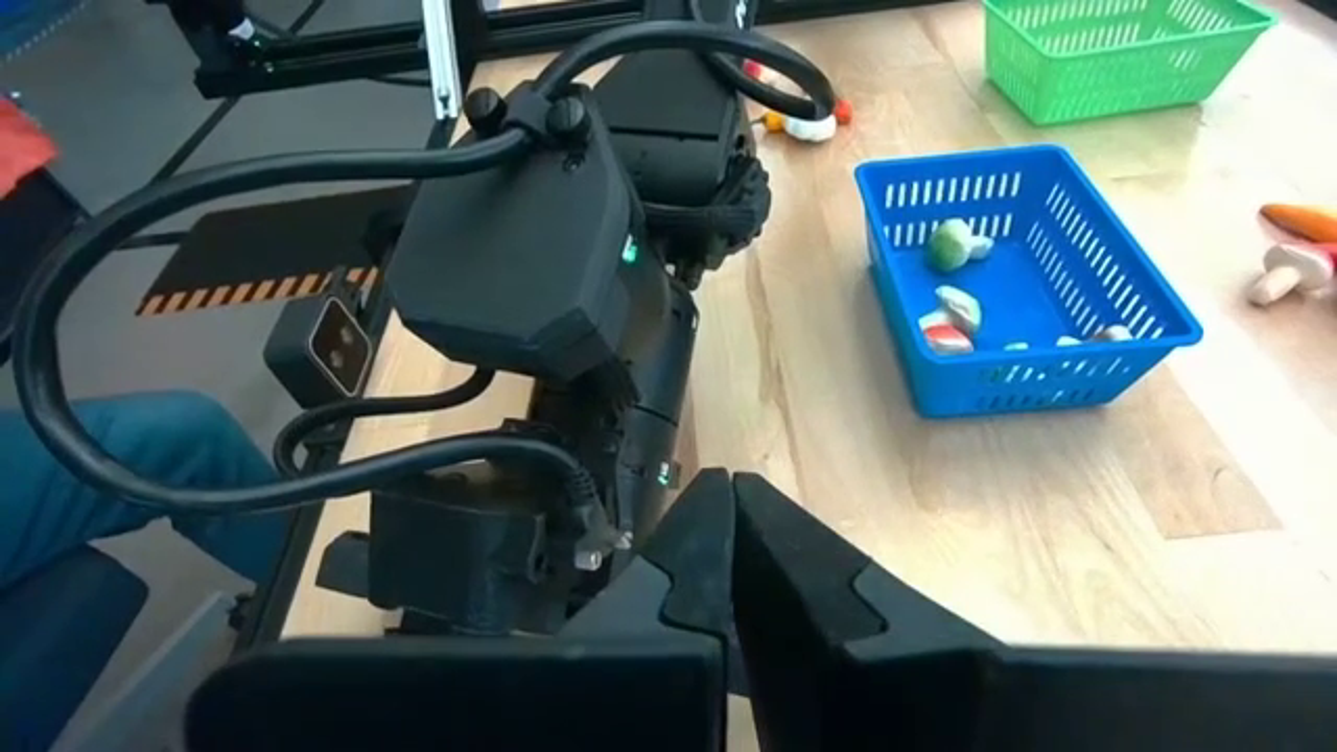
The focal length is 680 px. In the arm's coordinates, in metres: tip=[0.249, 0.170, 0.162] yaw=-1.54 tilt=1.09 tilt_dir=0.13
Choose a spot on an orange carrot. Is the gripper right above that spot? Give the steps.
Orange carrot: pixel (1306, 220)
Going straight down, the gripper lands: below the picture
Gap right in the picture ≈ 0.312 m
Gap up in the picture ≈ 0.261 m
Picture right, in the arm's axes = (cos(yaw), sin(yaw)) = (cos(-1.54), sin(-1.54)) = (0.031, -1.000)
Picture up, in the arm's axes = (-sin(yaw), cos(yaw)) = (1.000, 0.031)
Move = gap right · picture right + gap up · picture up = 0.312 · (0.031, -1.000) + 0.261 · (1.000, 0.031) = (0.271, -0.304) m
Goal = tip + move = (0.249, 0.170) + (0.271, -0.304) = (0.520, -0.134) m
Distance to move = √(0.271² + (-0.304)²) = 0.407 m
Lined up (within 0.02 m)? 0.407 ≥ 0.02, so no
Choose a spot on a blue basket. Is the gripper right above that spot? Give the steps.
Blue basket: pixel (1066, 280)
Going straight down, the gripper lands: below the picture
Gap right in the picture ≈ 0.166 m
Gap up in the picture ≈ 0.216 m
Picture right, in the arm's axes = (cos(yaw), sin(yaw)) = (cos(-1.54), sin(-1.54)) = (0.031, -1.000)
Picture up, in the arm's axes = (-sin(yaw), cos(yaw)) = (1.000, 0.031)
Move = gap right · picture right + gap up · picture up = 0.166 · (0.031, -1.000) + 0.216 · (1.000, 0.031) = (0.221, -0.159) m
Goal = tip + move = (0.249, 0.170) + (0.221, -0.159) = (0.470, 0.011) m
Distance to move = √(0.221² + (-0.159)²) = 0.272 m
Lined up (within 0.02 m)? 0.272 ≥ 0.02, so no
